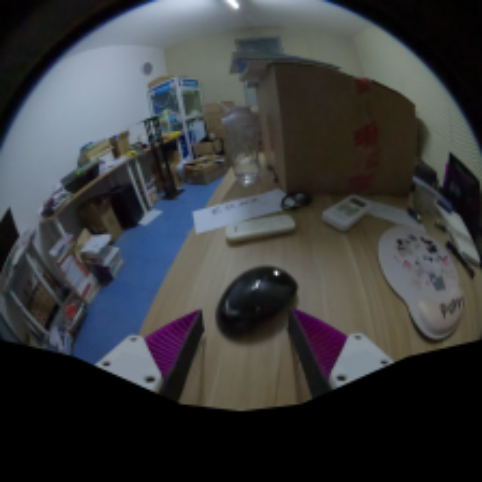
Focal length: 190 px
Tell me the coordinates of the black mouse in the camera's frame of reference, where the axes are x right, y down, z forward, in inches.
(0.6, 2.4, 7.7)
